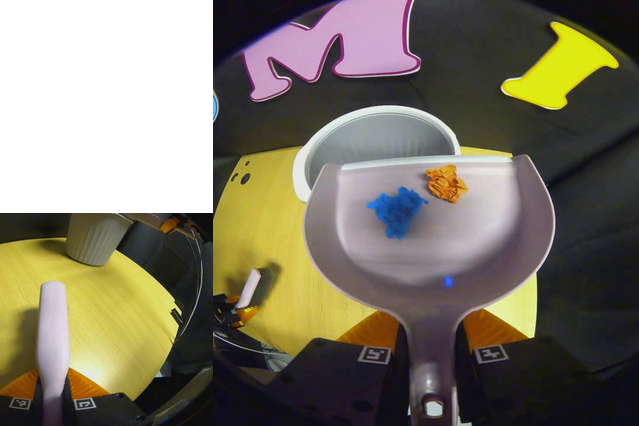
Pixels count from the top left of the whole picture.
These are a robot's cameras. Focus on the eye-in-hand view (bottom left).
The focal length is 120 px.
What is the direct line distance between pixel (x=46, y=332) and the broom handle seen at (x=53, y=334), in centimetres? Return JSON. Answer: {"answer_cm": 0.8}
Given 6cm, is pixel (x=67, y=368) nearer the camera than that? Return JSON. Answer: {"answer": false}
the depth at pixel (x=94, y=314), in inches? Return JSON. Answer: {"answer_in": 10.9}
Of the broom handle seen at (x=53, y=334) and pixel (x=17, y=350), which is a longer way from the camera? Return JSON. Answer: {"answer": "pixel (x=17, y=350)"}
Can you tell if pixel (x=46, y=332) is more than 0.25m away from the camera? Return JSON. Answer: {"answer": false}
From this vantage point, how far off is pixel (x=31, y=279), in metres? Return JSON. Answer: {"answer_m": 0.238}
